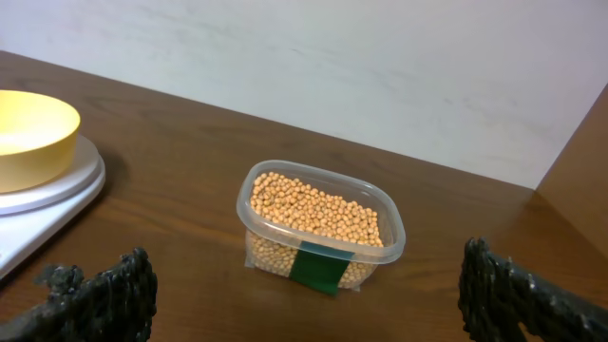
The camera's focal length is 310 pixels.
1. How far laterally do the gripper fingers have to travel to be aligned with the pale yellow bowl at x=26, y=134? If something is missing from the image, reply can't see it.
0.275 meters to the left
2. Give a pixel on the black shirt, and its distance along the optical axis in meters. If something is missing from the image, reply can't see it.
can't see it
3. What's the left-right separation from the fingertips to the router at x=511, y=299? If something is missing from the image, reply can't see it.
can't see it
